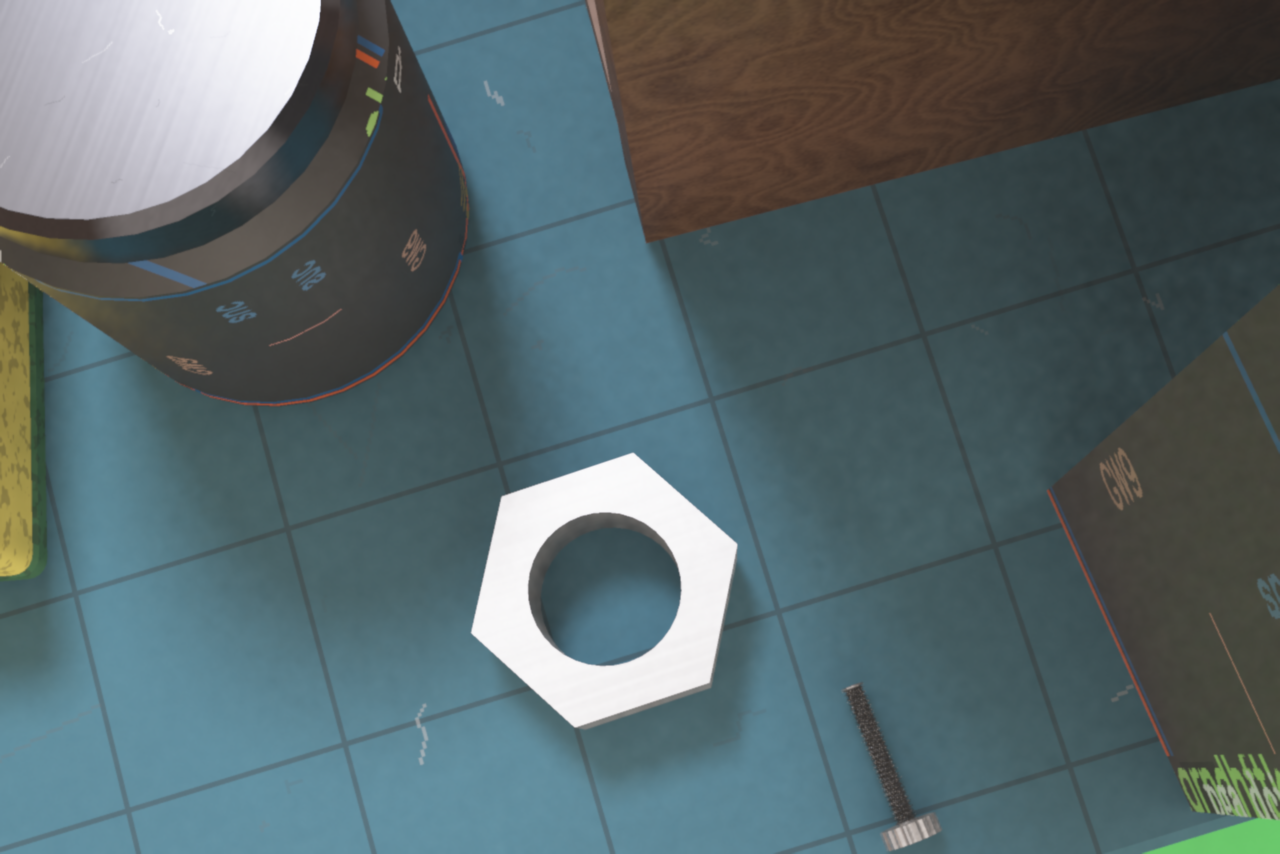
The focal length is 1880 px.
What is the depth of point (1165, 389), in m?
0.230
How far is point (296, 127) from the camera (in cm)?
23.1
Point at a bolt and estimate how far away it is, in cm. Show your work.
Position in the image: (888, 776)
Edge pixels: (852, 685), (914, 841)
Apparent size = √((914 - 852)² + (841 - 685)²) = 168 px
Real size ≈ 2.7 cm
Depth = focal length · real size / apparent size = 1880 · 2.7 / 168 = 30.2 cm
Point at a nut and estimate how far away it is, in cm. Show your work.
Position in the image: (561, 522)
Edge pixels: (578, 727), (632, 453)
Apparent size = √((632 - 578)² + (727 - 453)²) = 279 px
Real size ≈ 4.4 cm
Depth = focal length · real size / apparent size = 1880 · 4.4 / 279 = 29.6 cm
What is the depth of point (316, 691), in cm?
31.9
